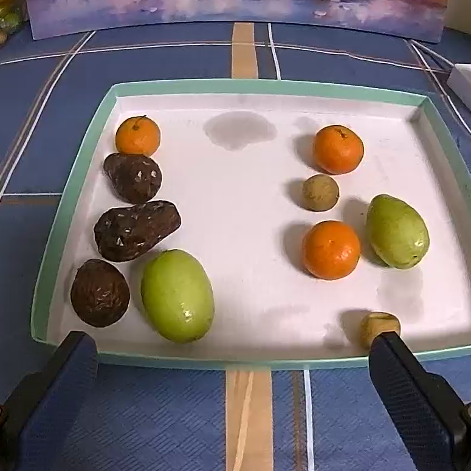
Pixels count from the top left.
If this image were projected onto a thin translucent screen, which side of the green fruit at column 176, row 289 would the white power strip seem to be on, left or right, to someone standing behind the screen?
left
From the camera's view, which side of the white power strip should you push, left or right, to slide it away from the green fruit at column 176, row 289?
left
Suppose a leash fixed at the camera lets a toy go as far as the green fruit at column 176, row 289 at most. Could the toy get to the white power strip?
no
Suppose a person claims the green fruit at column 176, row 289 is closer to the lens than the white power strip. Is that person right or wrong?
right
